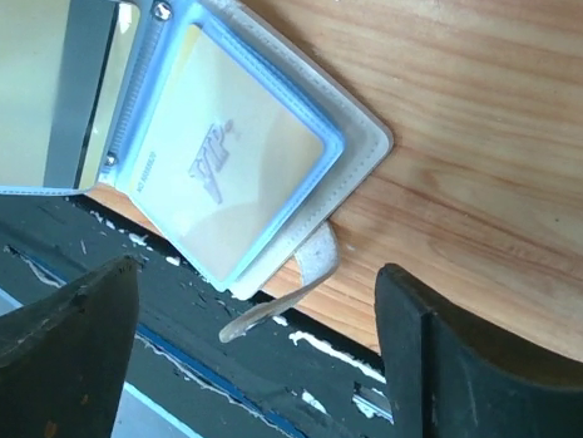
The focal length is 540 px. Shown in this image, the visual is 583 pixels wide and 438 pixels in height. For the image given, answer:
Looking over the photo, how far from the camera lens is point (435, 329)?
96 millimetres

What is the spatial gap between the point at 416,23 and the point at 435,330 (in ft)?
0.250

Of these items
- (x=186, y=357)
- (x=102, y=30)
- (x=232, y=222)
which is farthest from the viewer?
(x=186, y=357)

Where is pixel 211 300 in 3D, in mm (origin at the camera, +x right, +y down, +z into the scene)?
(-36, 36, 240)

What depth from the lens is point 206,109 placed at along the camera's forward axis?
170 millimetres

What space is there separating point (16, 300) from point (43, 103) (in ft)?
0.806

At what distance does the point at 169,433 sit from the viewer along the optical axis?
0.324m

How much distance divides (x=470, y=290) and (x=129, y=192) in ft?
0.434

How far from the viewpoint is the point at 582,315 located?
5.62 inches

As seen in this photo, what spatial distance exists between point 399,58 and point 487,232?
5.2 centimetres

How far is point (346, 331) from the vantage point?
0.198 m

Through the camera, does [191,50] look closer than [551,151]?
No

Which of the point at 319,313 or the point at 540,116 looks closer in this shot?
the point at 540,116

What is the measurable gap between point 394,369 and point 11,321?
85 mm

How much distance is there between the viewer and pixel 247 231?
0.184m

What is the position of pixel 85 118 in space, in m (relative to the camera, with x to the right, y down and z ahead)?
(-0.070, -0.034, 0.179)

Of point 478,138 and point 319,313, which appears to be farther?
point 319,313

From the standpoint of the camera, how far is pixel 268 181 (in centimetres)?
16.8

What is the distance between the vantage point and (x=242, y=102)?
16.0 cm

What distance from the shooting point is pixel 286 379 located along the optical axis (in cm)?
23.4

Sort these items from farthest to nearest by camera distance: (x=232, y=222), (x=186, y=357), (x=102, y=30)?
1. (x=186, y=357)
2. (x=232, y=222)
3. (x=102, y=30)

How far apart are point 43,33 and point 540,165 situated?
0.460 ft

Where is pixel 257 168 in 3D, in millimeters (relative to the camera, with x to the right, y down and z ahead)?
(-11, -16, 168)
